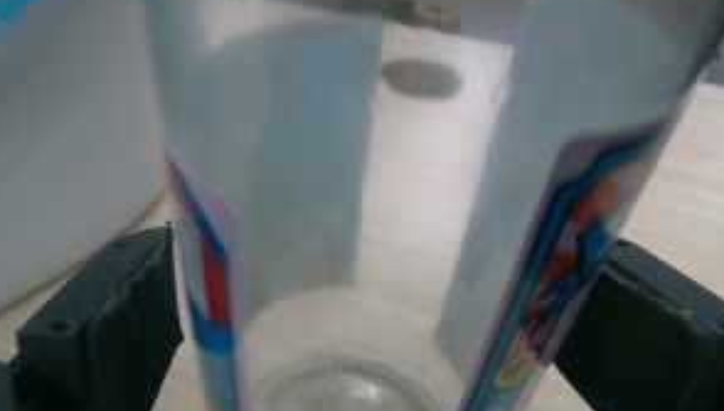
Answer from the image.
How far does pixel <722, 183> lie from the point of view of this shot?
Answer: 25.4cm
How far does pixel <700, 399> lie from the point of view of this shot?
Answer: 7.2cm
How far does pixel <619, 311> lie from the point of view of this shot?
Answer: 8.2cm
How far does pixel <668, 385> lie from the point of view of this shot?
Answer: 7.5cm
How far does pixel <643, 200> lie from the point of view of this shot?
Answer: 23.8cm
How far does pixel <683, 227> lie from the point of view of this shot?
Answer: 22.6cm
